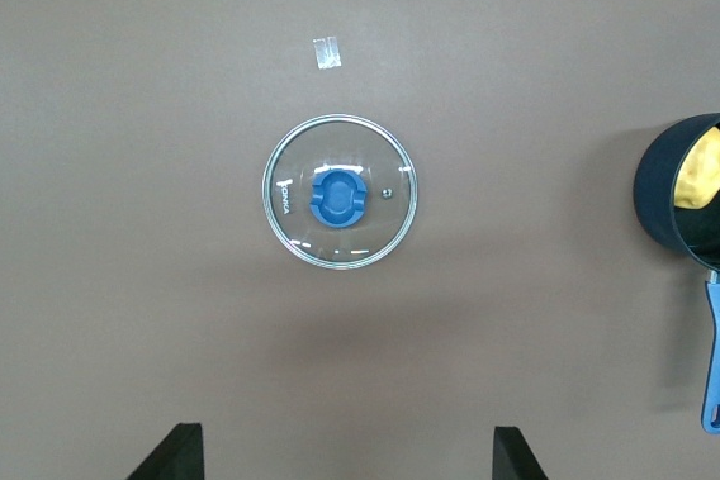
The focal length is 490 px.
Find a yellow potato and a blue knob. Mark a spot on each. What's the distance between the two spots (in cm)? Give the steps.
Yellow potato: at (700, 180), depth ~ 51.5 cm
Blue knob: at (340, 190), depth ~ 49.6 cm
Difference in the image plane ~ 37.9 cm
Depth difference = 51.5 - 49.6 = 1.9 cm
Straight-line distance = sqrt(difference in the image plane**2 + depth difference**2) = sqrt(37.9**2 + 1.9**2) = 37.9 cm
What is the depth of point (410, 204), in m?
0.549
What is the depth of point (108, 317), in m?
0.570
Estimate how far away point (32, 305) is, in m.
0.565
